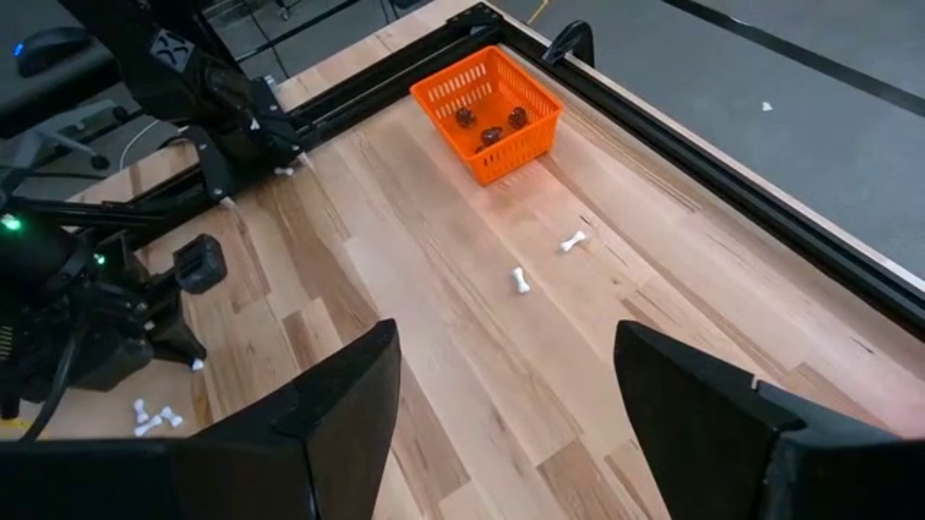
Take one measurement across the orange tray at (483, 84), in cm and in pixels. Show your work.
Physical size ≈ 11.6 cm
Edges: (450, 140), (532, 79)
Apparent size = √((532 − 450)² + (140 − 79)²) = 102 px
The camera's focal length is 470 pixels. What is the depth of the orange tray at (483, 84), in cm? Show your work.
Depth = focal length × physical size ÷ apparent size = 470 × 11.6 ÷ 102 = 53.5 cm
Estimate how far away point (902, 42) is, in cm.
159.8
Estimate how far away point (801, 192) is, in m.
1.360
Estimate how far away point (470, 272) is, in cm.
44.6
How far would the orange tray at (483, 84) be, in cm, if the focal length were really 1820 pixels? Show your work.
Depth = focal length × physical size ÷ apparent size = 1820 × 11.6 ÷ 102 = 207.0 cm
